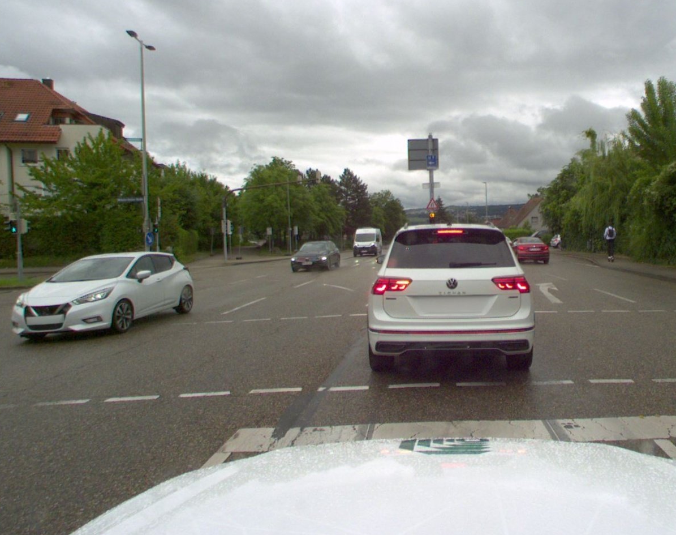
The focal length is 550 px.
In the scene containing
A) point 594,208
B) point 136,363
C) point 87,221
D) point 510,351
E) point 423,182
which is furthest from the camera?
point 87,221

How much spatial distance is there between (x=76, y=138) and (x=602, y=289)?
136ft

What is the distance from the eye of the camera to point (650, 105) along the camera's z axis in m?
20.7

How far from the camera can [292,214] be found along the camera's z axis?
60826 mm

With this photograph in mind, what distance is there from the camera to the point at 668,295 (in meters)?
12.2

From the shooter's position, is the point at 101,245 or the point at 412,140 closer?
the point at 412,140

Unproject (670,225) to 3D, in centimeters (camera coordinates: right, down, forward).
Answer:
(1368, -168, 2040)

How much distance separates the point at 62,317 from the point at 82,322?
33cm

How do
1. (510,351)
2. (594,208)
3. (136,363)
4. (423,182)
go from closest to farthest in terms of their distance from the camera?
(510,351) → (136,363) → (594,208) → (423,182)

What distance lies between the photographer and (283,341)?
8.46 meters

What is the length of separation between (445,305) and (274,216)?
2199 inches

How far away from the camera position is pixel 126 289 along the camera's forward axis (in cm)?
1107

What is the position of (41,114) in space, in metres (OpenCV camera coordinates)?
(-21.79, -11.62, 45.82)

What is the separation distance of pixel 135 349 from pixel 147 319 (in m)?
2.71

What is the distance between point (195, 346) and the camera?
8.76m

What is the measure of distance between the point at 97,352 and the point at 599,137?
31824 mm

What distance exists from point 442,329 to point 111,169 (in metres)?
36.9

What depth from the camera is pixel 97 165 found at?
38.6m

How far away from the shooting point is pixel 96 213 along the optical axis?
36559 mm

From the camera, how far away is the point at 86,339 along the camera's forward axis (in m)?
10.6

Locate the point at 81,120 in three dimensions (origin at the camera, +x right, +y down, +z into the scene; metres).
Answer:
(-19.95, -11.85, 48.10)

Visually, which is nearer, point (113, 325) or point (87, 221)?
point (113, 325)

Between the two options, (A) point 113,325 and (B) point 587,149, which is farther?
(B) point 587,149
